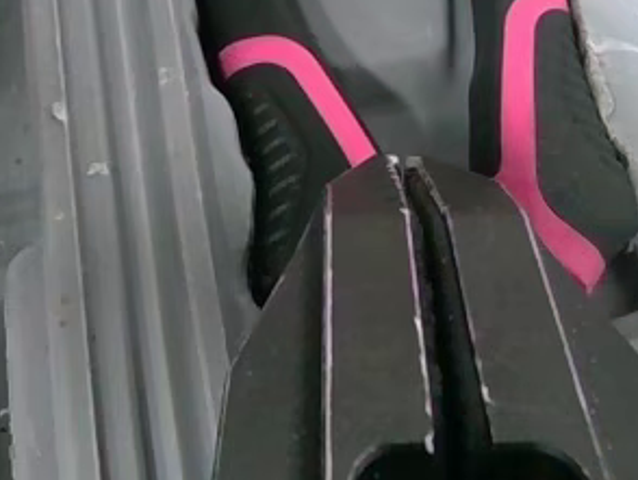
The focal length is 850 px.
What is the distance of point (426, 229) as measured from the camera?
0.083 m

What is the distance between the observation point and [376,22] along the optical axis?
0.409ft

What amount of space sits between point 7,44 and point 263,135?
4.5cm

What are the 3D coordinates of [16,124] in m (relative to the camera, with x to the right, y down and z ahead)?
(-0.043, -0.017, 0.121)

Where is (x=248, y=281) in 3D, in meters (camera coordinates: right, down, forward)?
(-0.009, 0.005, 0.106)

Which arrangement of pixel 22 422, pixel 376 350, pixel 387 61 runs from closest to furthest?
pixel 376 350 < pixel 22 422 < pixel 387 61

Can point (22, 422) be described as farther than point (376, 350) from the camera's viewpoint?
Yes

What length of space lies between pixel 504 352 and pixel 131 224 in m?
0.059

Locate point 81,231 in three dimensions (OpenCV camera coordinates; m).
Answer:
(-0.030, -0.001, 0.107)

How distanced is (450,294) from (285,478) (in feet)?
0.067

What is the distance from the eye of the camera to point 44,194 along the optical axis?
10.8 centimetres

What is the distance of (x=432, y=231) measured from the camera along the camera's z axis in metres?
0.080

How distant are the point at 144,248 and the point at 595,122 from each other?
0.061 meters

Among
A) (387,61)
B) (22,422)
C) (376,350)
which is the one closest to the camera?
(376,350)

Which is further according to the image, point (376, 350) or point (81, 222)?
point (81, 222)

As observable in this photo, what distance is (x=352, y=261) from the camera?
0.235 ft

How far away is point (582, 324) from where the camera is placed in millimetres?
66

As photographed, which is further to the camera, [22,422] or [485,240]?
[22,422]

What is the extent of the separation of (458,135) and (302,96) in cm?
2.5

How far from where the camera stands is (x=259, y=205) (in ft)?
0.358

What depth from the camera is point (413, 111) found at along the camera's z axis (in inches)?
4.77

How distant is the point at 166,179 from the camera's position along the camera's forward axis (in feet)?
0.357

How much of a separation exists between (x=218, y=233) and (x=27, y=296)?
25 millimetres
